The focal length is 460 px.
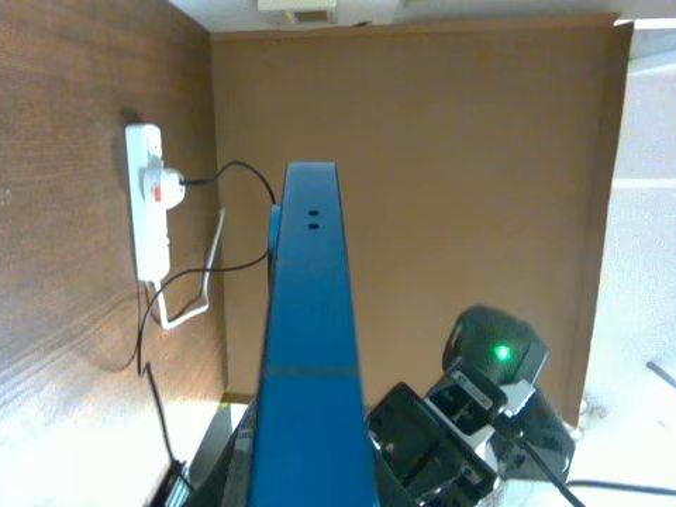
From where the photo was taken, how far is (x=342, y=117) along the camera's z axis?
3.057 ft

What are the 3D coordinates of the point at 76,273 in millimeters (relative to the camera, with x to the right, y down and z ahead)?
(-275, 21, 461)

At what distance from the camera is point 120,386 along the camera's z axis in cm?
56.0

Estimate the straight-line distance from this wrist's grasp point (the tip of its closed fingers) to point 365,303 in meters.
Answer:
0.928

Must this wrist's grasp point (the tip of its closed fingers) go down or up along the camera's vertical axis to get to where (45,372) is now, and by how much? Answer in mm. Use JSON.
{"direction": "down", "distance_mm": 79}

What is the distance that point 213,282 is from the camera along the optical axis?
955mm

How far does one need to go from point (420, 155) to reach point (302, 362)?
89.7cm

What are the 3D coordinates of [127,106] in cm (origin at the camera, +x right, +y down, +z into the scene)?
(-27.0, -18.9, 56.7)

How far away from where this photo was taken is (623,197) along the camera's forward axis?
2.548 meters

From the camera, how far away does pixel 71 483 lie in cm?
45.6

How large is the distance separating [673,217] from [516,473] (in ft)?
8.910

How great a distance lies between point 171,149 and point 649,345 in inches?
116.78

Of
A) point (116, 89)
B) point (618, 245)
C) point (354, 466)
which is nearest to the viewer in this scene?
point (354, 466)

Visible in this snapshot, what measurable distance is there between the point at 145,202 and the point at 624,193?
2.663m

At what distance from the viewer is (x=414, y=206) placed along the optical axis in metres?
0.960

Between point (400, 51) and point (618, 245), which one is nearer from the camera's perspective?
point (400, 51)

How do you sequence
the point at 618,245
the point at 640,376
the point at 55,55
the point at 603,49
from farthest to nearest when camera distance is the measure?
the point at 640,376 → the point at 618,245 → the point at 603,49 → the point at 55,55

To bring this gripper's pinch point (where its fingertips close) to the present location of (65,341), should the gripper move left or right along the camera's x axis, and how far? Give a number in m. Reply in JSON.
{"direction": "left", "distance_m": 0.269}

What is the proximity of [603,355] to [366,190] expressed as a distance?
2.456m

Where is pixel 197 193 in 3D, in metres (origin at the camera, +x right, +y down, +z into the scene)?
(-0.265, -0.113, 0.848)

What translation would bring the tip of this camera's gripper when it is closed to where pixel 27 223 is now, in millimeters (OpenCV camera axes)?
(-268, -61, 290)

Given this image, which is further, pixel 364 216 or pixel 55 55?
pixel 364 216

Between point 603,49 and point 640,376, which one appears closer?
point 603,49

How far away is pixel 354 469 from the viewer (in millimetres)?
68

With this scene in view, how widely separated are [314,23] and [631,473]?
3312 millimetres

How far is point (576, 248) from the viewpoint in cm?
95.7

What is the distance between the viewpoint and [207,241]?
91.2cm
